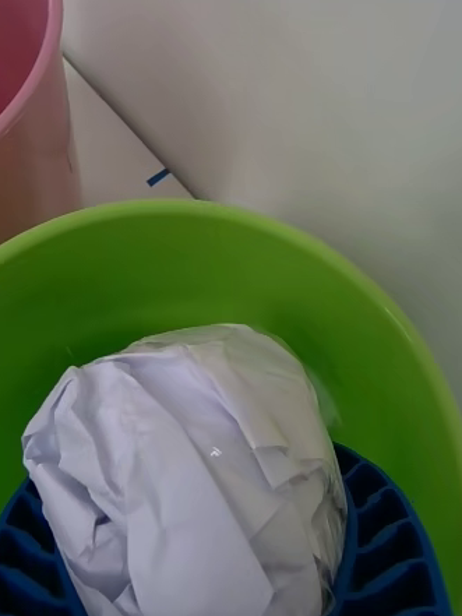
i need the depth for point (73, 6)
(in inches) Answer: 14.7 in
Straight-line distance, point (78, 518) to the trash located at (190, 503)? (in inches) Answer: 0.8 in
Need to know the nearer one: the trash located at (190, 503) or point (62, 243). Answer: the trash located at (190, 503)
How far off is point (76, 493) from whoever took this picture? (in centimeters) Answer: 9.4 cm
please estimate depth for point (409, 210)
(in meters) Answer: 0.256 m
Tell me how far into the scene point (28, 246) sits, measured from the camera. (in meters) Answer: 0.149 m
